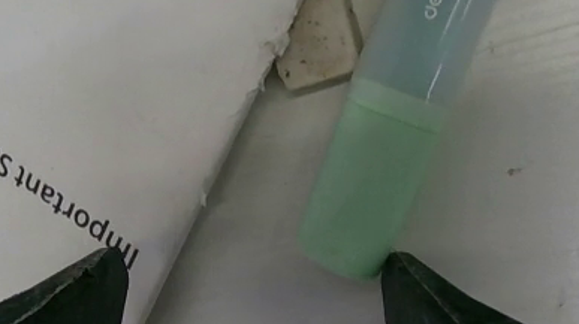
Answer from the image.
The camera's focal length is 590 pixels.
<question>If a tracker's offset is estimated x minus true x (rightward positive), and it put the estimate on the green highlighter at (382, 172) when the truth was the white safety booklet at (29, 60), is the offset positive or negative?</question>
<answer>positive</answer>
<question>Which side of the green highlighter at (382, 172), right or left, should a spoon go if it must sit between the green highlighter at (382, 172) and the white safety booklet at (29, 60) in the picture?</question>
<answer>left</answer>
